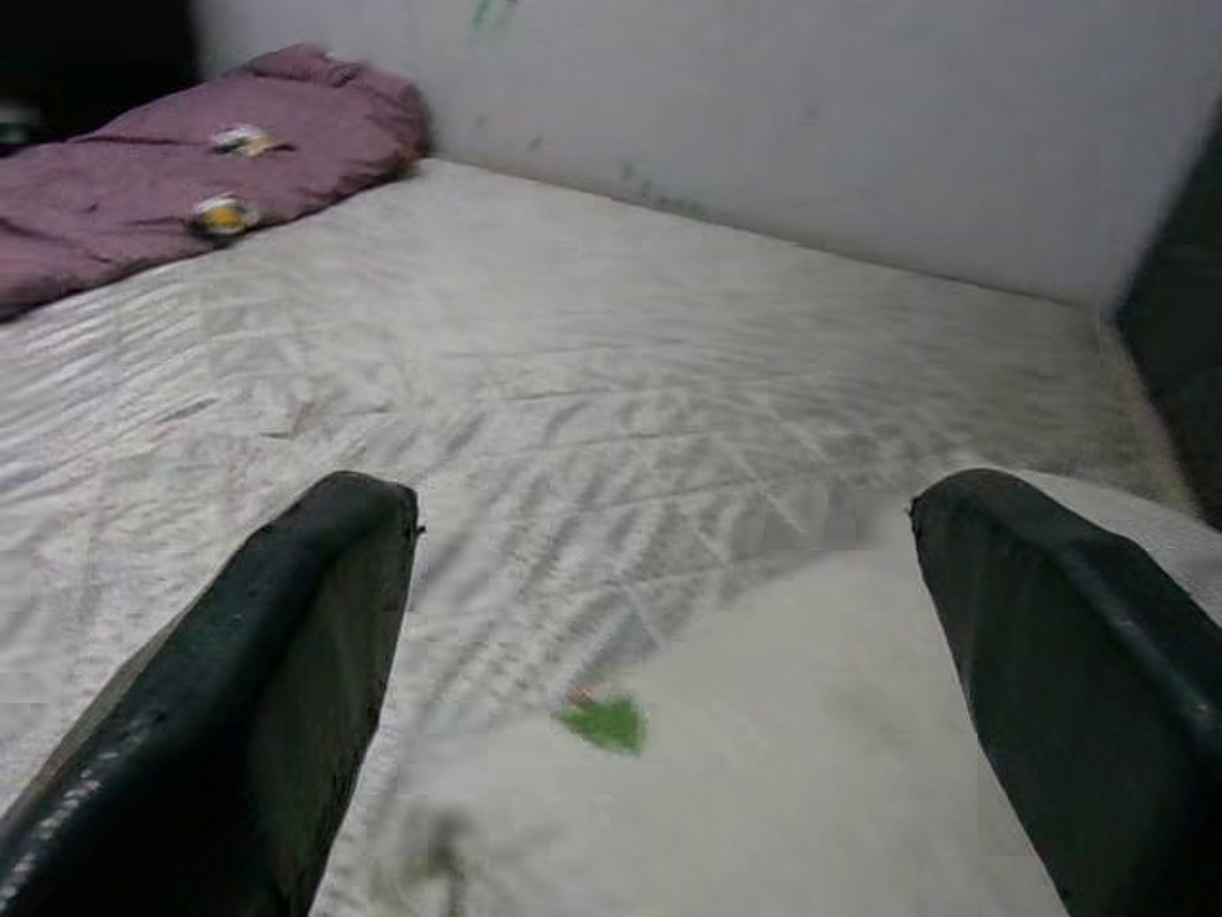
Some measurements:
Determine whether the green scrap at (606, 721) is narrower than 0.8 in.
No

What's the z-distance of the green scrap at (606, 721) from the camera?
~14.6 in

